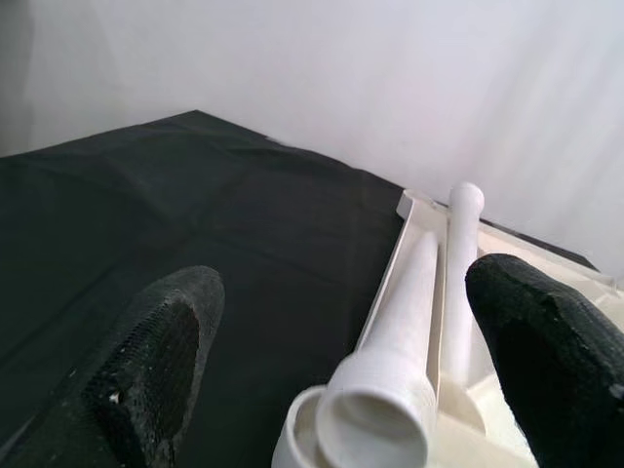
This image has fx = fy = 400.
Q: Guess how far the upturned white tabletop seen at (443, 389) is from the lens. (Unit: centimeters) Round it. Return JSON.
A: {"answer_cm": 24}
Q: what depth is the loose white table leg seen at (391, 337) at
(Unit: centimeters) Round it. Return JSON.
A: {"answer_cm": 23}
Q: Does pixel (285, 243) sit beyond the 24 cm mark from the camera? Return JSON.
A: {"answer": true}
